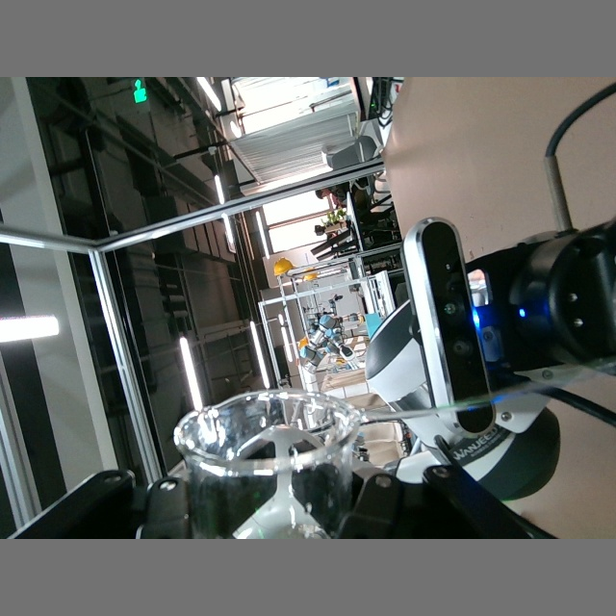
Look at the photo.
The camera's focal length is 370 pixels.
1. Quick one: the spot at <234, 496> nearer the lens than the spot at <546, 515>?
Yes
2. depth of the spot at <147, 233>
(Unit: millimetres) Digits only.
1396
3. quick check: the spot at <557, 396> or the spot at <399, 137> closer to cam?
spot at <557, 396>
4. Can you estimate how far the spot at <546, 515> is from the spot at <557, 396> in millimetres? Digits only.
614
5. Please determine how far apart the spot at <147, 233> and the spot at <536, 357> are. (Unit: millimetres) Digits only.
1443
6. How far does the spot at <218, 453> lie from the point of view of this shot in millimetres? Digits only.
123
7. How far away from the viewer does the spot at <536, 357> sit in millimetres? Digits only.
189
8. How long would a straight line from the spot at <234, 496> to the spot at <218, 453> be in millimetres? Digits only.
31
